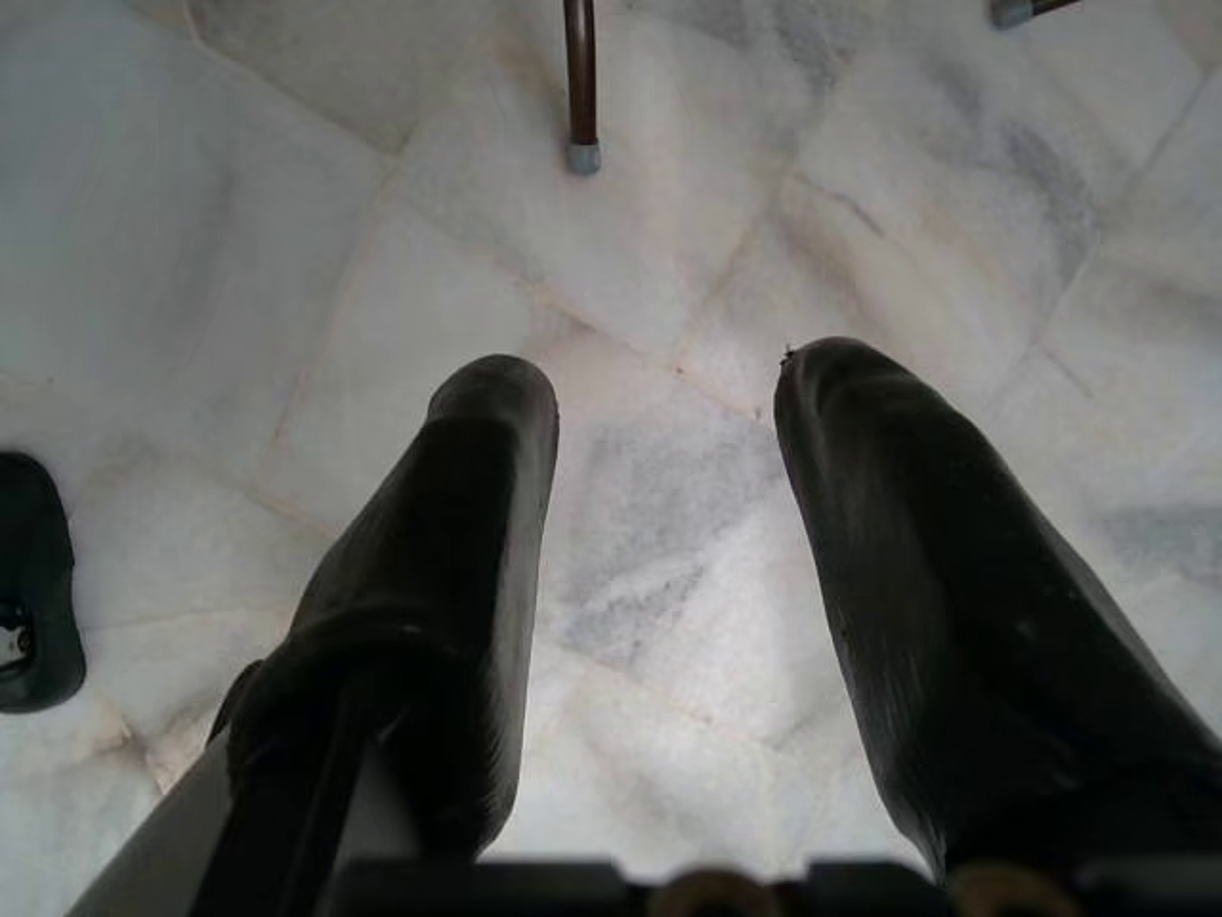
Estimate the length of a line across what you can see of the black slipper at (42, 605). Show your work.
Physical span ≈ 18.8 cm
Edge pixels: (42, 469), (42, 707)
Apparent span = 707 - 469 = 238 px
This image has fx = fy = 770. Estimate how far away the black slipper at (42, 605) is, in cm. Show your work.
Distance from the camera = focal length × physical span / apparent span = 770 × 18.8 / 238 = 60.8 cm
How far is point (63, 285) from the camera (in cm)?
59.5
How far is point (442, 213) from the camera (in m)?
0.632
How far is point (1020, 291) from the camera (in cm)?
71.3
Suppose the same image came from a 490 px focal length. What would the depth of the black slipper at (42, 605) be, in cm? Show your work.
Distance from the camera = focal length × physical span / apparent span = 490 × 18.8 / 238 = 38.7 cm
